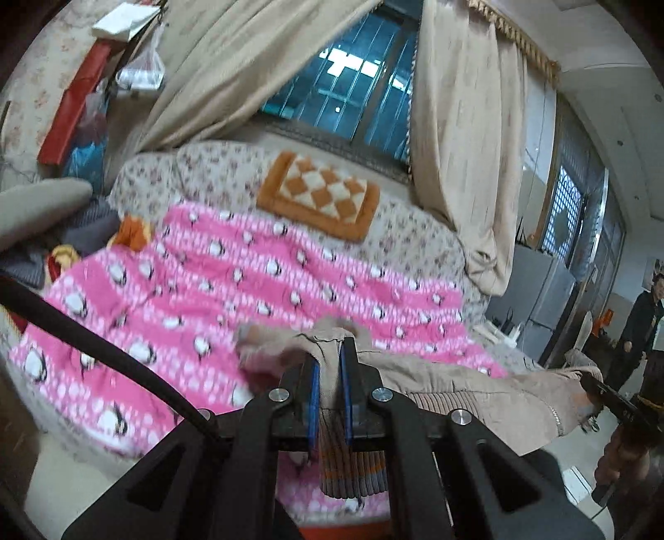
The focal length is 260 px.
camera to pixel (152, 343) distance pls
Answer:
0.330m
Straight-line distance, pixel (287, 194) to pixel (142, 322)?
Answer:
0.594m
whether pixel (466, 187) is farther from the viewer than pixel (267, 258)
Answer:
Yes
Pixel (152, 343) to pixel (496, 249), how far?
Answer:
1.332m
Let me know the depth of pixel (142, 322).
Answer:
0.366m
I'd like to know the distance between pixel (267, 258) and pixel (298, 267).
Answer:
0.097m
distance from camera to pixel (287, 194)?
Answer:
0.799m
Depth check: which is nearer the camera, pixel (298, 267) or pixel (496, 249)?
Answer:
Pixel (298, 267)
